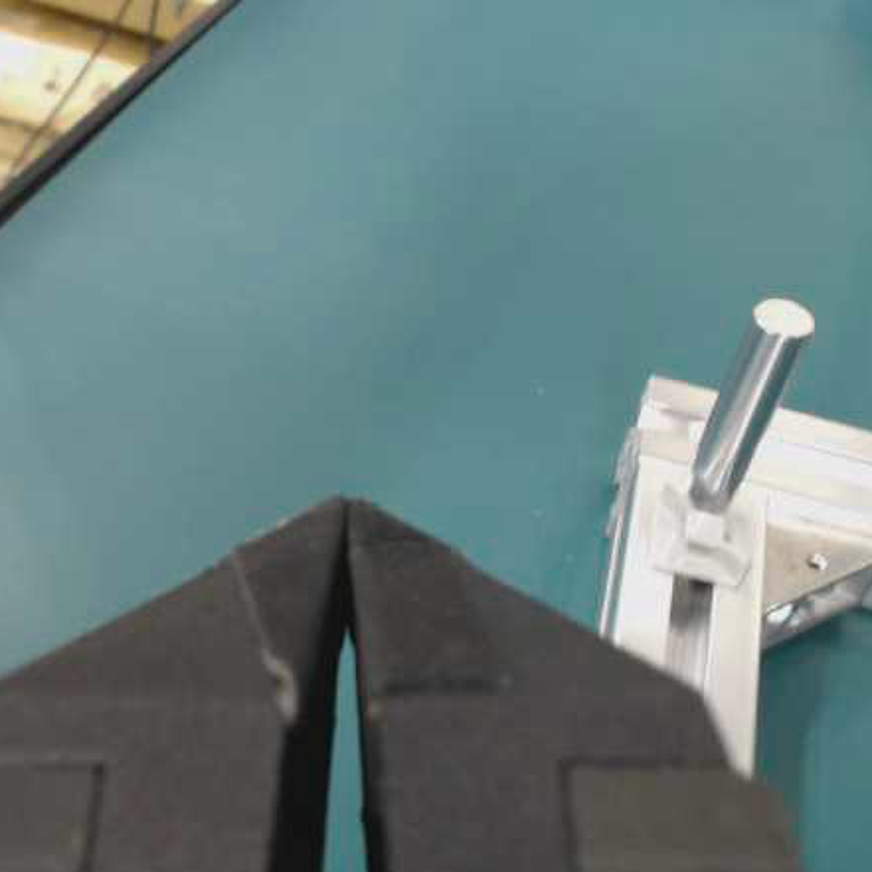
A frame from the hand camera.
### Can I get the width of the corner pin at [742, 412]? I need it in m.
Just about 0.012m.

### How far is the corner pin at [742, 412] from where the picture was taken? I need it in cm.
Looks like 25.9cm.

